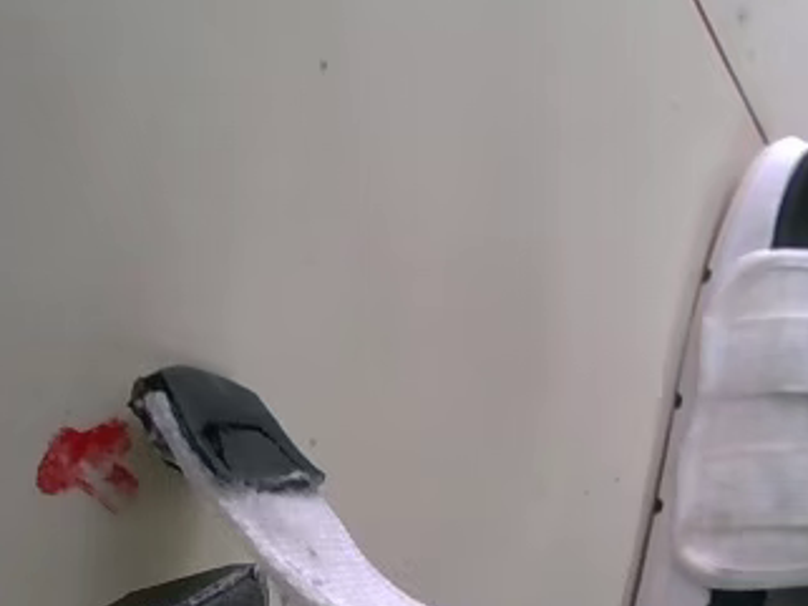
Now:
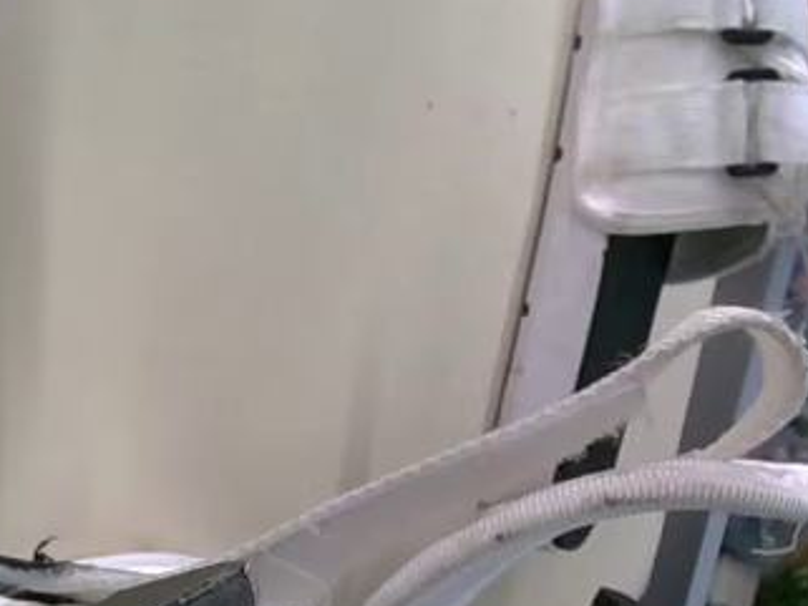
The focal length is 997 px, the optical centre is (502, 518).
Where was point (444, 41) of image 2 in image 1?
[557, 433]
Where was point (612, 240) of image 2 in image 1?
[715, 594]
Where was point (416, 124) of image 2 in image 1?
[528, 518]
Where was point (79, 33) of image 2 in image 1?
[210, 533]
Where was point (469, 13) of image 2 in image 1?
[581, 402]
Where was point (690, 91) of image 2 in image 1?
[795, 451]
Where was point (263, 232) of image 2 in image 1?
out of view
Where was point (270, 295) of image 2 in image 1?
out of view
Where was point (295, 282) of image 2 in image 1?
out of view
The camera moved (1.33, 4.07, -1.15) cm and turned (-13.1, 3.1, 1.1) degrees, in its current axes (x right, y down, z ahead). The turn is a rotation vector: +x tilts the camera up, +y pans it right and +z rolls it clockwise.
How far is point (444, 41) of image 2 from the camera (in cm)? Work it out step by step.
Match in image 1: (557, 433)
Lens distortion: small
Without the rotation = (557, 433) rotated by (13.1, -3.1, -1.1) degrees = (500, 194)
Shift in y = 194 - 41 = 153 px
Pixels from centre = 194 - 518 = -324 px
Depth = (focal length * move down - pixels from centre * move ahead) / shift = (997 * 4.07 - (-324) * (-1.15)) / 153 = (4057.79 - 372.6) / 153 = 3685.19 / 153 = 24.1 cm
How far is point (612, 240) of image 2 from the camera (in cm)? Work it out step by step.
Match in image 1: (715, 594)
Lens distortion: small
Without the rotation = (715, 594) rotated by (13.1, -3.1, -1.1) degrees = (660, 361)
Shift in y = 361 - 240 = 121 px
Pixels from centre = 361 - 518 = -157 px
Depth = (focal length * move down - pixels from centre * move ahead) / shift = (997 * 4.07 - (-157) * (-1.15)) / 121 = (4057.79 - 180.55) / 121 = 3877.24 / 121 = 32.0 cm
